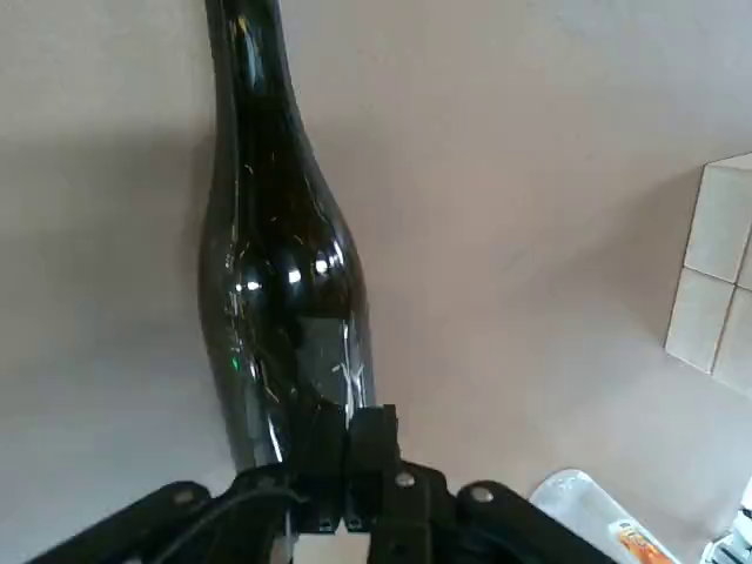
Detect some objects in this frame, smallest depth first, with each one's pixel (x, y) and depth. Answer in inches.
- dark glass bottle: [283, 306], 8.2 in
- white tiled block: [722, 223], 15.5 in
- white tiled block: [702, 302], 16.8 in
- white plastic object: [571, 497], 18.9 in

